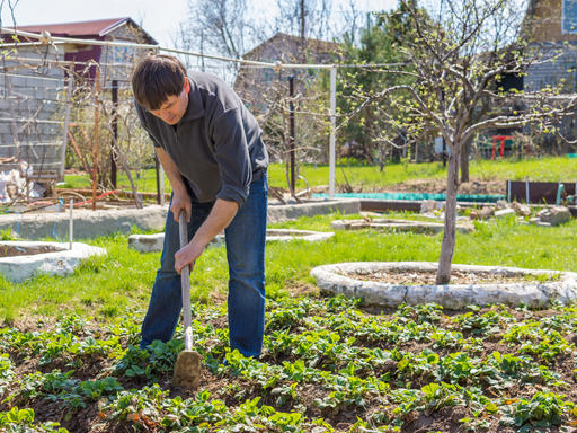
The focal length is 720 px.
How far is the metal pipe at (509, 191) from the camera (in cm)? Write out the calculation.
Endpoints: (508, 180), (508, 201)
Actual span ≈ 36.4 cm
Apparent span = 201 - 180 = 21 px
Distance from the camera = focal length · actual span / apparent span = 720 · 36.4 / 21 = 1248.0 cm
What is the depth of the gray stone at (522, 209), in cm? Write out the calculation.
Endpoints: (511, 206), (531, 212)
Actual span ≈ 31.3 cm
Apparent span = √((531 - 511)² + (212 - 206)²) = 21 px
Distance from the camera = focal length · actual span / apparent span = 720 · 31.3 / 21 = 1073.1 cm
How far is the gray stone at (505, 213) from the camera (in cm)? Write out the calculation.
Endpoints: (494, 215), (515, 211)
Actual span ≈ 31.1 cm
Apparent span = √((515 - 494)² + (215 - 211)²) = 21 px
Distance from the camera = focal length · actual span / apparent span = 720 · 31.1 / 21 = 1066.3 cm
